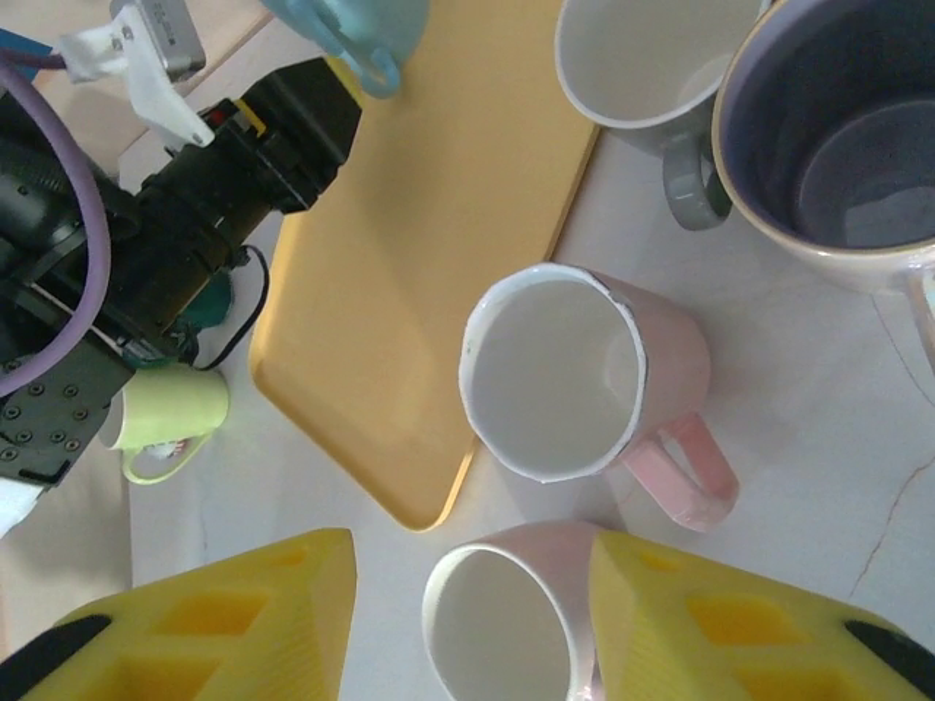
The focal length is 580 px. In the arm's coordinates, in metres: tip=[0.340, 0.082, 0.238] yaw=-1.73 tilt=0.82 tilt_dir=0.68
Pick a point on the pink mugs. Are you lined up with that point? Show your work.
Pink mugs: pixel (563, 381)
Going straight down, the gripper lands at: (769, 440)
Offset right in the picture ≈ -0.086 m
Offset up in the picture ≈ 0.028 m
Picture right, in the arm's axes = (cos(yaw), sin(yaw)) = (cos(-1.73), sin(-1.73)) = (-0.159, -0.987)
Picture up, in the arm's axes = (-sin(yaw), cos(yaw)) = (0.987, -0.159)
Move = offset right × picture right + offset up × picture up = -0.086 × (-0.159, -0.987) + 0.028 × (0.987, -0.159) = (0.041, 0.080) m
New position = tip + move = (0.340, 0.082) + (0.041, 0.080) = (0.381, 0.162) m
Distance to move = √(0.041² + 0.080²) = 0.090 m
Lined up (within 0.02 m)? 0.090 ≥ 0.02, so no
